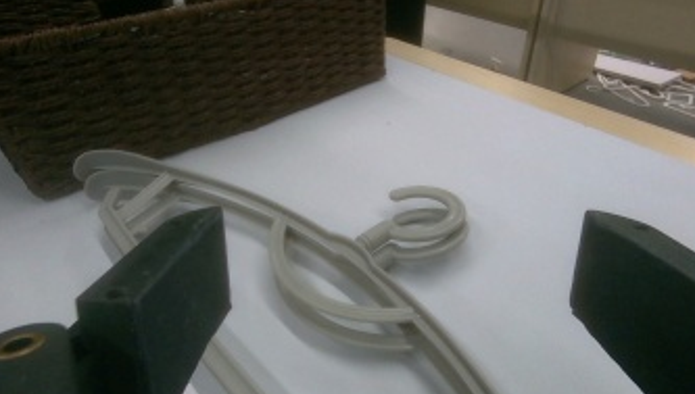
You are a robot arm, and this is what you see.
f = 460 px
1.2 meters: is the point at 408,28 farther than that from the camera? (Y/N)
Y.
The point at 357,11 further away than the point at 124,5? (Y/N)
N.
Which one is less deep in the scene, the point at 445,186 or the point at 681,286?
The point at 681,286.
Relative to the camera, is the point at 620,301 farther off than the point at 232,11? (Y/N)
N.
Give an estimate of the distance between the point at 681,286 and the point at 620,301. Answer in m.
~0.015 meters.
